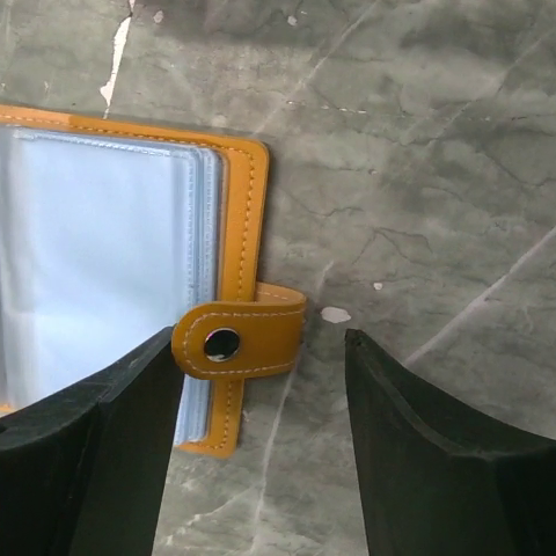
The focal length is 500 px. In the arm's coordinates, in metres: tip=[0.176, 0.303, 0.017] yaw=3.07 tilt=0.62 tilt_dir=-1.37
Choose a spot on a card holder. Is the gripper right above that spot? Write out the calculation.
Card holder: at (42, 150)
Spot straight below the gripper: (261, 338)
Offset right in the image: about -0.063 m
Offset up in the image: about 0.055 m
Image right, in the arm's axes = (cos(yaw), sin(yaw)) = (cos(3.07), sin(3.07)) = (-0.997, 0.072)
Image up, in the arm's axes = (-sin(yaw), cos(yaw)) = (-0.072, -0.997)
Move = offset right * image right + offset up * image up = -0.063 * (-0.997, 0.072) + 0.055 * (-0.072, -0.997) = (0.059, -0.059) m
Goal = tip + move = (0.176, 0.303) + (0.059, -0.059) = (0.235, 0.244) m
Distance to move = sqrt(0.059^2 + (-0.059)^2) = 0.083 m
Lined up (within 0.02 m)? 0.083 >= 0.02, so no
